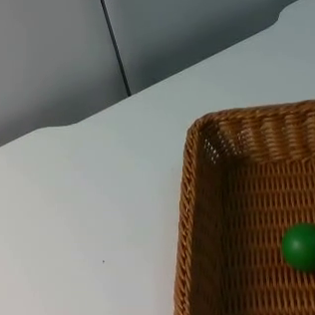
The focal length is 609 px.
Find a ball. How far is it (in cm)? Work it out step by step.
Pixel: (306, 246)
Edge pixels: (308, 223), (308, 272)
Apparent span = 272 − 223 = 49 px
Physical span ≈ 4.2 cm
Distance from the camera = focal length × physical span ÷ apparent span = 609 × 4.2 ÷ 49 = 52.2 cm
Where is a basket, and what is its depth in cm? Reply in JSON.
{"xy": [182, 212], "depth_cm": 57.1}
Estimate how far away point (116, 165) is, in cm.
74.1
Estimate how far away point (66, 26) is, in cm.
81.3
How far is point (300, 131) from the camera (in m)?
0.66
